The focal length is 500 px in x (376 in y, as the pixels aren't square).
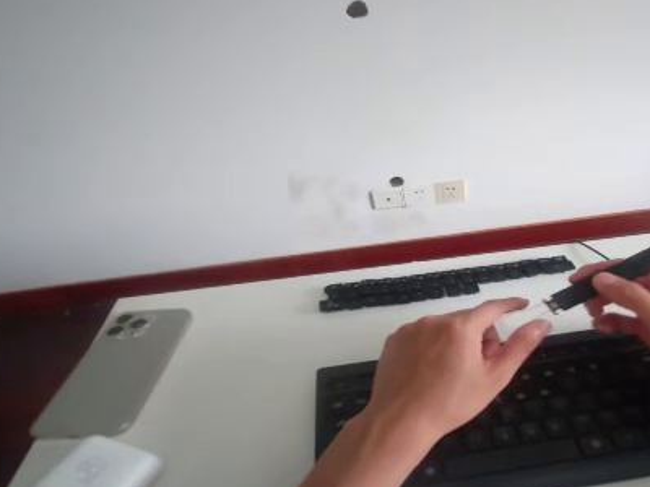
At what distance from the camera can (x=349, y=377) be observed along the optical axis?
429 millimetres

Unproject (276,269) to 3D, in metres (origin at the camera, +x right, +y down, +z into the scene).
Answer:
(-0.122, 0.094, 1.468)

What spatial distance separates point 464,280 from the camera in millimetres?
510

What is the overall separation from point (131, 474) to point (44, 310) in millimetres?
1588

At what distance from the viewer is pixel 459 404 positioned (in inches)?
12.39

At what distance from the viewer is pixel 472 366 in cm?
31.8

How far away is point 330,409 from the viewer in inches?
16.31

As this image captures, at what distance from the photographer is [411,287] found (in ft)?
1.705

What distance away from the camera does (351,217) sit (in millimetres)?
1464

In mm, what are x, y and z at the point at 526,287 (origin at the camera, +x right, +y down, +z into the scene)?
(205, 60, 486)

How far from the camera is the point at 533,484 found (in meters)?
0.315

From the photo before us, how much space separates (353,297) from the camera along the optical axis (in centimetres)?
53.0

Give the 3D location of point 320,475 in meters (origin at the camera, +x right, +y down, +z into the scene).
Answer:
(0.000, 0.181, 0.310)
